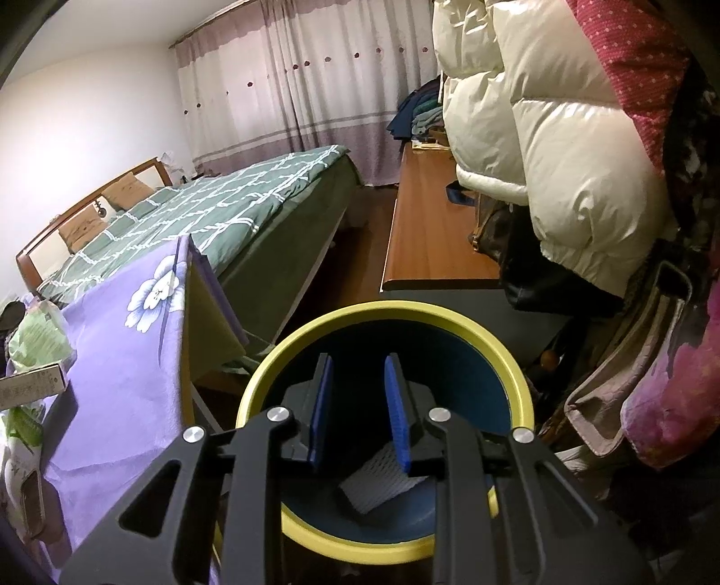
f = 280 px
### Is the spot at pixel x=375, y=81 nearer the camera than the spot at pixel x=331, y=169, or is it the reverse?
The spot at pixel x=331, y=169

### Which is farther away in this picture, the spot at pixel x=225, y=165 or the spot at pixel x=183, y=385?
The spot at pixel x=225, y=165

### Along the viewing direction, how far away is the spot at pixel x=450, y=117? A rough figure will do.
10 inches

